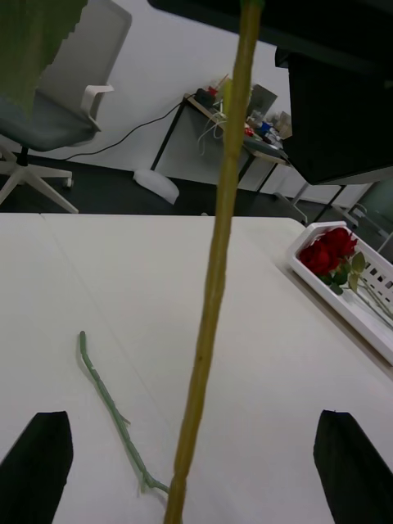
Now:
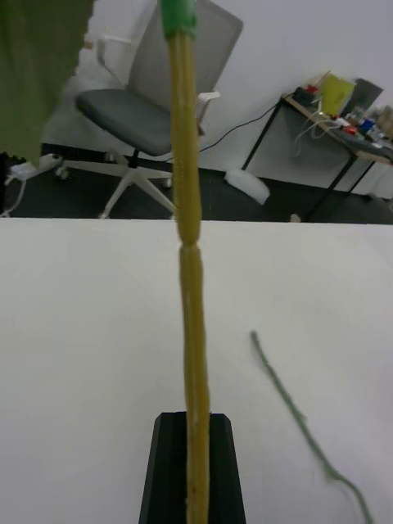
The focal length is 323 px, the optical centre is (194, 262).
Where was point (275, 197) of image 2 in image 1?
[184, 196]
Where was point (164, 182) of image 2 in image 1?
[63, 181]
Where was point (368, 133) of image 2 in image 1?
[266, 135]
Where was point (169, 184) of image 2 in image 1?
[69, 184]
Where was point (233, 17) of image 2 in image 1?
[121, 9]
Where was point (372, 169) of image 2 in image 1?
[276, 170]
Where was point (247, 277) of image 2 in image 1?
[94, 270]
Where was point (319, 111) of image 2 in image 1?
[221, 113]
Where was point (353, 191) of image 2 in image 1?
[261, 190]
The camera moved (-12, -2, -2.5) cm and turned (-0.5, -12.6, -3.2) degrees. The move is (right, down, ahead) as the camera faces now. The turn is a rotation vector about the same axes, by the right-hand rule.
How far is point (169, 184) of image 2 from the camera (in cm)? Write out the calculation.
Match in image 1: (69, 184)
Lens distortion: small
Without the rotation = (69, 184) rotated by (0.5, 12.6, 3.2) degrees = (149, 181)
Parallax in x = 149 − 169 = -20 px
Pixels from centre = 149 − 194 = -45 px
Depth = (focal length × move right − pixels from centre × move ahead) ÷ parallax = (323 × (-12) − (-45) × (-2.5)) ÷ (-20) = (-3876 − 112.5) ÷ (-20) = -3988.5 ÷ (-20) = 199.4 cm
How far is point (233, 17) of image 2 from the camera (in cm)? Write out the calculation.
Match in image 1: (121, 9)
Lens distortion: too large to triangulate
Depth by eye ≈ 139.3 cm
